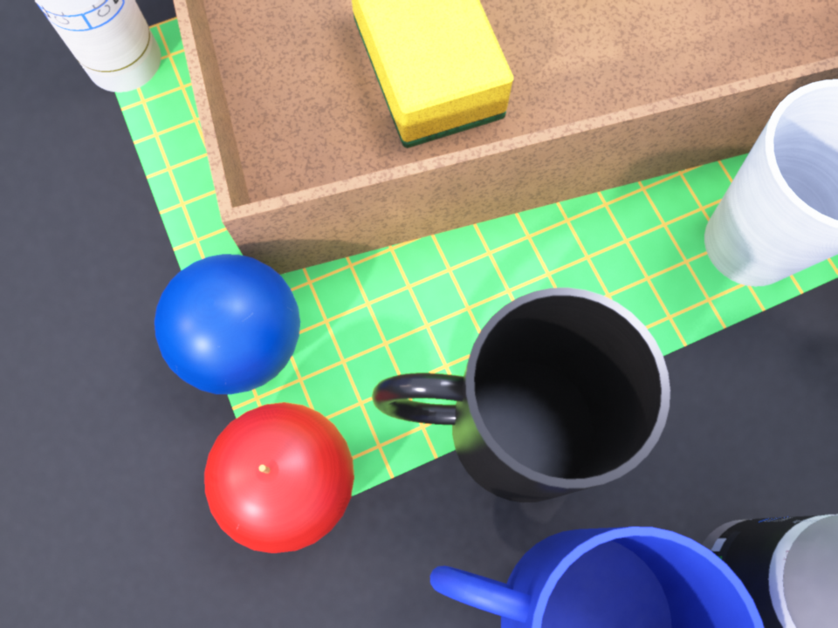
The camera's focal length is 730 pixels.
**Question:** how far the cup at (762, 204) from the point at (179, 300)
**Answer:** 258 millimeters.

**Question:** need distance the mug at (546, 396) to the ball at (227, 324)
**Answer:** 160 millimeters.

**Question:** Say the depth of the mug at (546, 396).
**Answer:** 367 millimeters.

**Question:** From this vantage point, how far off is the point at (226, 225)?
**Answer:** 321 millimeters.

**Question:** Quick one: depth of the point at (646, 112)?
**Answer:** 333 millimeters.

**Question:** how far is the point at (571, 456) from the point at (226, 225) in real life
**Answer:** 197 millimeters.

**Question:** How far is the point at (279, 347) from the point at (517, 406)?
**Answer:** 122 millimeters.

